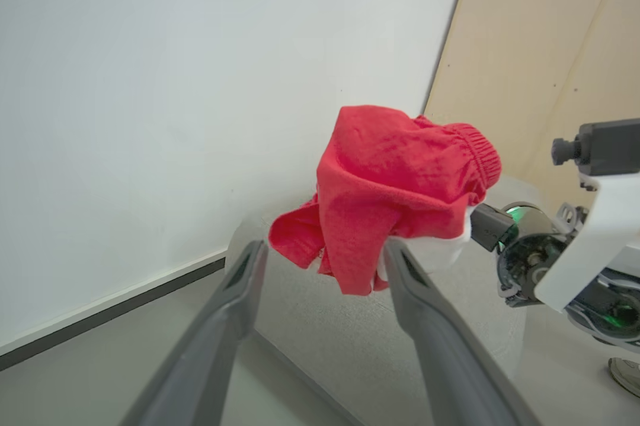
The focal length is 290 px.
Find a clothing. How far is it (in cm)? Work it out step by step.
Pixel: (409, 169)
Edge pixels: (321, 158), (463, 242)
Apparent size = √((463 - 321)² + (242 - 158)²) = 165 px
Real size ≈ 10.2 cm
Depth = focal length × real size / apparent size = 290 × 10.2 / 165 = 17.9 cm
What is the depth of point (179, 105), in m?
0.62
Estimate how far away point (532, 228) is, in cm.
20.5
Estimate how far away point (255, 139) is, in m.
0.82
